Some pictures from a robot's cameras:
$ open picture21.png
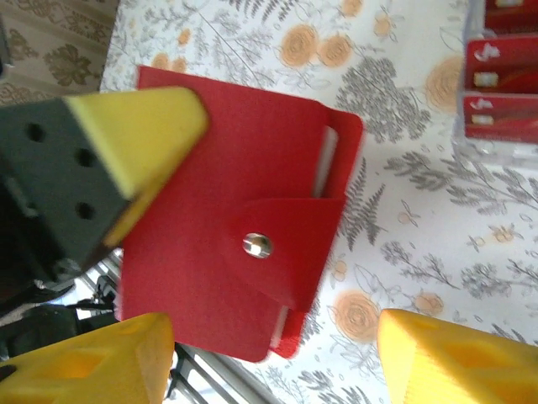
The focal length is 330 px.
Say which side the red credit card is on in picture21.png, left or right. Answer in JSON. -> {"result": "right"}
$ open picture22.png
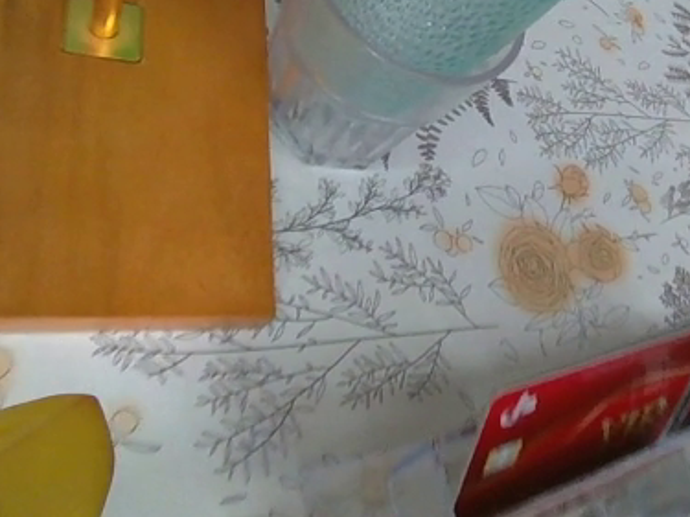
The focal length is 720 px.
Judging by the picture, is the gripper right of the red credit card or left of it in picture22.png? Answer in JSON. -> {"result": "left"}
